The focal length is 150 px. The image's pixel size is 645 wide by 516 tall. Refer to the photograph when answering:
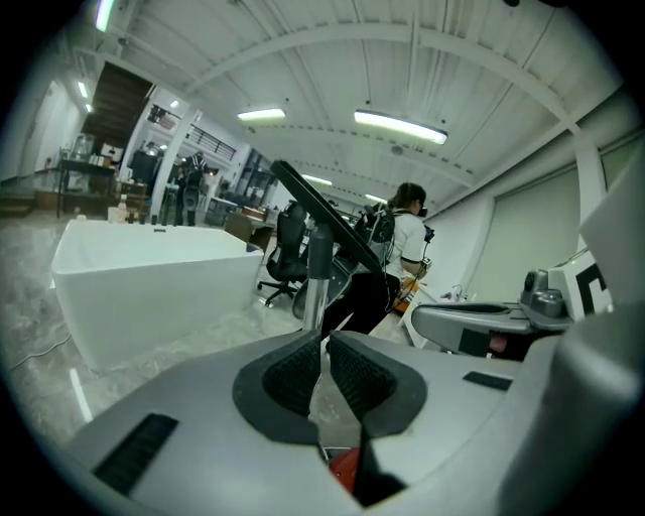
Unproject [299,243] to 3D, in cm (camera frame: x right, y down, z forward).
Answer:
(-24.1, -11.6, 147.7)

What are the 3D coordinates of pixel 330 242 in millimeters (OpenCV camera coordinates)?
(8, -19, 221)

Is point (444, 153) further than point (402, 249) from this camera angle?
Yes

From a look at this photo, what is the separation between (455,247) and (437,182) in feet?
4.760

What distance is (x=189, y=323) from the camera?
787 mm

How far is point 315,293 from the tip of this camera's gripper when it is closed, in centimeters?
11.6

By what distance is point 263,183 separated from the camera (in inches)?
178.56

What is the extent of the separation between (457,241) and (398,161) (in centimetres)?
194.7

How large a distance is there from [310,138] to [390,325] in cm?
395.7

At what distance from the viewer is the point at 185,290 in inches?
28.24

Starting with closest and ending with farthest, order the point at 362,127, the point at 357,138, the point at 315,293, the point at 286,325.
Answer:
the point at 315,293 → the point at 286,325 → the point at 362,127 → the point at 357,138

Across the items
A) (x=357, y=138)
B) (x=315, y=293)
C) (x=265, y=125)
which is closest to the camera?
(x=315, y=293)

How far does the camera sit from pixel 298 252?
4.999 ft

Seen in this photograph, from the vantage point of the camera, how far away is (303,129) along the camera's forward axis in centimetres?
270.2

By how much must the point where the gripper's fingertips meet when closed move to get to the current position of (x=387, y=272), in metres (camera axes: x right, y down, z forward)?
(0.375, 0.053, 0.771)

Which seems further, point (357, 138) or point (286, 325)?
point (357, 138)

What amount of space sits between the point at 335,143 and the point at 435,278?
3554 mm

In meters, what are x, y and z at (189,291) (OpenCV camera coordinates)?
(-0.830, 0.227, 0.748)

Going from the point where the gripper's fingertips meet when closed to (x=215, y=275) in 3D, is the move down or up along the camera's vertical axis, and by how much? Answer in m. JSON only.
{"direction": "down", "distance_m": 0.089}

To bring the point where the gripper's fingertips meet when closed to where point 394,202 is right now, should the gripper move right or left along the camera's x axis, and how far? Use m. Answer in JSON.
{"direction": "right", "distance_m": 0.467}

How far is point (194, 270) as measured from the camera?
74.3cm

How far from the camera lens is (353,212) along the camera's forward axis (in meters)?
4.579

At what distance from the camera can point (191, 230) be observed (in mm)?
1187

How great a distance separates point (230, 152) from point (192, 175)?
3.813m

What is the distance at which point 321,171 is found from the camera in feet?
15.144

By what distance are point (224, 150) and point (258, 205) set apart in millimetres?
2876
